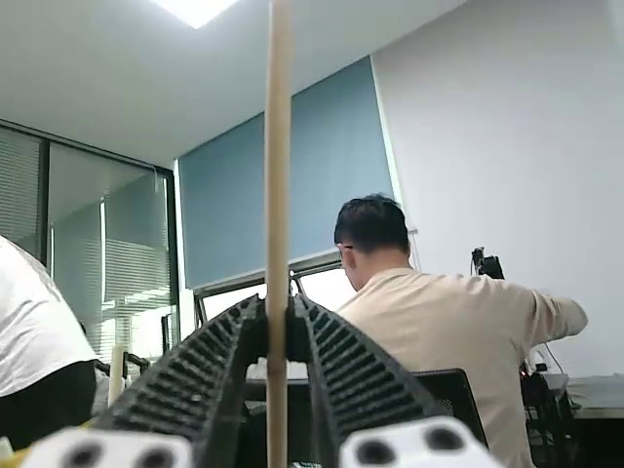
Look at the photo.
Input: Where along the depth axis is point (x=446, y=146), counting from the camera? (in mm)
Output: 2002 millimeters
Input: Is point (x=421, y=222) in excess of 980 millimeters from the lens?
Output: yes
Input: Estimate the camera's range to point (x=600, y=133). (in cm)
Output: 165.2 centimeters
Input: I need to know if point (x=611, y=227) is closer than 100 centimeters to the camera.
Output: no
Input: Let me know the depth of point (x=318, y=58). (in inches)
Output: 91.6 inches
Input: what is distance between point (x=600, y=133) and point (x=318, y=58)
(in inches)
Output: 53.0 inches
